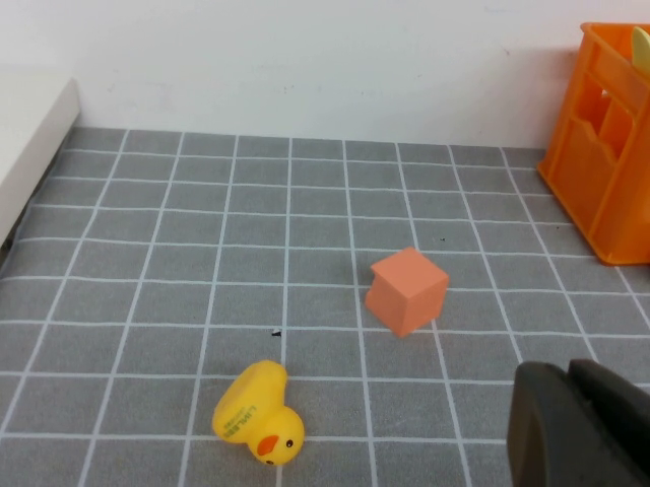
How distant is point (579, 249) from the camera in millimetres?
487

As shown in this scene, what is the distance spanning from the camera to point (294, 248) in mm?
460

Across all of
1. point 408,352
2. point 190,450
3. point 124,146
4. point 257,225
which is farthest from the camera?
point 124,146

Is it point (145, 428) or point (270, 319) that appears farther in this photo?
point (270, 319)

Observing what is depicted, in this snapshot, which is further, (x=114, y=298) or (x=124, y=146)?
(x=124, y=146)

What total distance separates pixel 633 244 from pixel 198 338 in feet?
1.053

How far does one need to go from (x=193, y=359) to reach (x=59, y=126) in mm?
268

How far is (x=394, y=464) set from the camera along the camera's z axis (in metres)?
0.339

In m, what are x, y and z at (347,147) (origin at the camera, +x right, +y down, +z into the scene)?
(0.024, -0.100, 0.575)

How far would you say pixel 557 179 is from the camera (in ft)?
1.738

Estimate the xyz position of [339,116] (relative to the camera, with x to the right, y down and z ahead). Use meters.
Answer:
(0.016, -0.125, 0.559)

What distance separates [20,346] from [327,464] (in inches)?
7.75

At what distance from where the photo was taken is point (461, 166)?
564 millimetres

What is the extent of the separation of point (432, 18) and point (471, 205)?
155 mm

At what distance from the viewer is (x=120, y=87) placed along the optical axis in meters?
0.543

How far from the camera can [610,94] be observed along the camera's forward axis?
17.87 inches

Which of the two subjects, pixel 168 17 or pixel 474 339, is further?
pixel 168 17

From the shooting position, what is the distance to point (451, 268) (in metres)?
0.461

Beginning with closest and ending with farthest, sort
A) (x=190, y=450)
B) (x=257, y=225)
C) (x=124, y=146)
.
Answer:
(x=190, y=450)
(x=257, y=225)
(x=124, y=146)

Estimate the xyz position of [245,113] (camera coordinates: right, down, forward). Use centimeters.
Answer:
(-7.0, -12.8, 55.8)

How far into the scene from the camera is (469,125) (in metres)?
0.565

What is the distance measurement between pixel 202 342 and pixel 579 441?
0.322 meters
